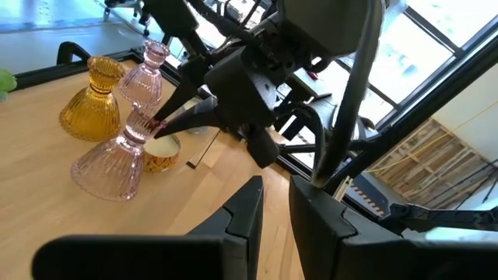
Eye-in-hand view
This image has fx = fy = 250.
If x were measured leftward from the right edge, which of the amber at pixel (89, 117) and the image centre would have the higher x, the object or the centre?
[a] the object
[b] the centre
[a]
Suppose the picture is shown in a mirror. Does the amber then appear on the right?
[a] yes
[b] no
[a]
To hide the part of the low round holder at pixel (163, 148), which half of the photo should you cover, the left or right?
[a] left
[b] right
[a]
